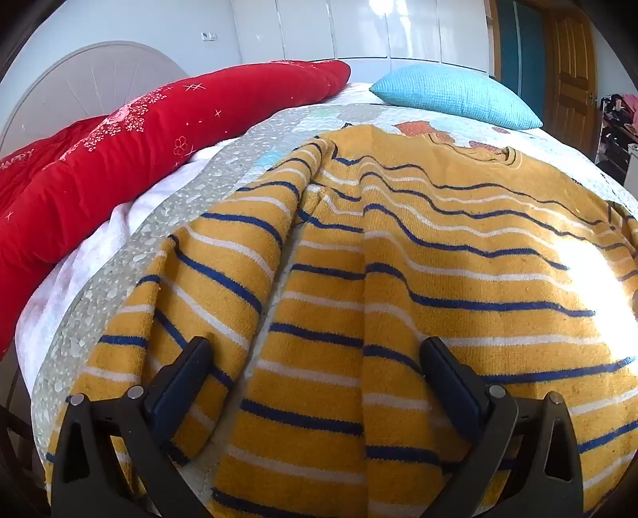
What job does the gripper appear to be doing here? It seems to be handling or folding a striped sweater laid out on a bed.
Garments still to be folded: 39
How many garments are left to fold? There are 39 garments left to fold.
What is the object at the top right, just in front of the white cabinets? It is a light blue pillow.
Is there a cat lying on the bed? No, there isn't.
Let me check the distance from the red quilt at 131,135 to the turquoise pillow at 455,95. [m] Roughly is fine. 0.61 m
